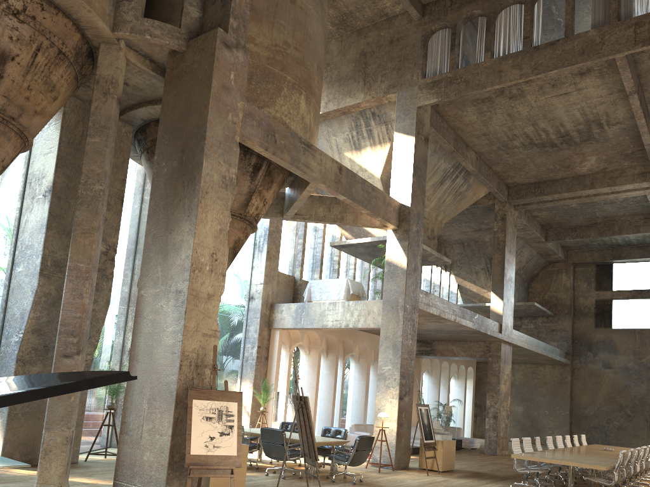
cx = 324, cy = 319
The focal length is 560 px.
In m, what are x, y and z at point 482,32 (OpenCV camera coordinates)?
(3.78, -6.89, 13.42)

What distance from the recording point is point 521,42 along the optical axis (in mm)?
12766

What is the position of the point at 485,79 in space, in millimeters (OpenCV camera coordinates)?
(3689, -5491, 12788)

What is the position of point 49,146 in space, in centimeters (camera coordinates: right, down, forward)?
(-476, -299, 965)

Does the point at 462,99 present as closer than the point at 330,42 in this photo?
Yes

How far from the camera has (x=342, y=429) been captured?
1194 centimetres

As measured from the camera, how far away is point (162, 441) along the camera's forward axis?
7.04 meters

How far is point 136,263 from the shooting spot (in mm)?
13060

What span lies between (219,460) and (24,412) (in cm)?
449

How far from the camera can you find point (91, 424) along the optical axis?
38679 mm

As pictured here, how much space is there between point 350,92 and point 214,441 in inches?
452

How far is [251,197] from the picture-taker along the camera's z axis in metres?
10.9

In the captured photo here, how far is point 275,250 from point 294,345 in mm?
2891

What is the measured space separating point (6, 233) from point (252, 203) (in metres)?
36.7

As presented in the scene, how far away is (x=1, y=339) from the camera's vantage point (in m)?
9.59

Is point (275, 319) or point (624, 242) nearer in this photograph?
point (275, 319)

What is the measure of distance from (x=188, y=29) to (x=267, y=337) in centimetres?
927

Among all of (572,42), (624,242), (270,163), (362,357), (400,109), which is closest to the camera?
(270,163)

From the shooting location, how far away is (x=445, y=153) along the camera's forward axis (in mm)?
16959

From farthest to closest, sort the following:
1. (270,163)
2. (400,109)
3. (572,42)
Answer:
(400,109)
(572,42)
(270,163)

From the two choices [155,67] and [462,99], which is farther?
[462,99]

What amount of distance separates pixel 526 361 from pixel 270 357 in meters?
15.0

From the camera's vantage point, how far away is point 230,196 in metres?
7.82
